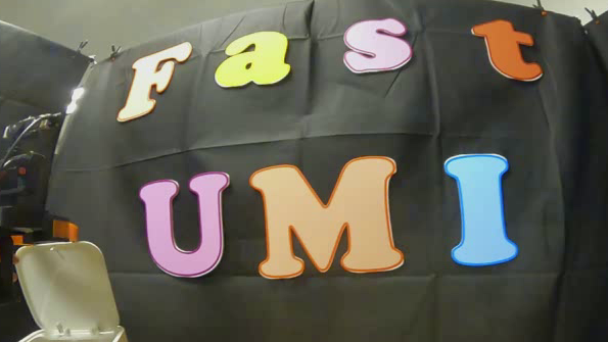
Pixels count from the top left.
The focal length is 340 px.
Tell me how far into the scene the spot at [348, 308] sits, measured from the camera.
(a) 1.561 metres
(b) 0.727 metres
b
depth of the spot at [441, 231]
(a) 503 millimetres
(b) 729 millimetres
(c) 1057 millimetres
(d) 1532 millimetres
b
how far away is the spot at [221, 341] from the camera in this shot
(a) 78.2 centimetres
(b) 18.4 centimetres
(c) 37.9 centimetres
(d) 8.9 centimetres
a
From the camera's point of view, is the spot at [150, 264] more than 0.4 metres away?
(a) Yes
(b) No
a
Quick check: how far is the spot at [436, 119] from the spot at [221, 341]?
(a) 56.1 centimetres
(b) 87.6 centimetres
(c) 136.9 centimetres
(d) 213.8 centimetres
b
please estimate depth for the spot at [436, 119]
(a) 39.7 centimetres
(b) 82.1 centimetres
b
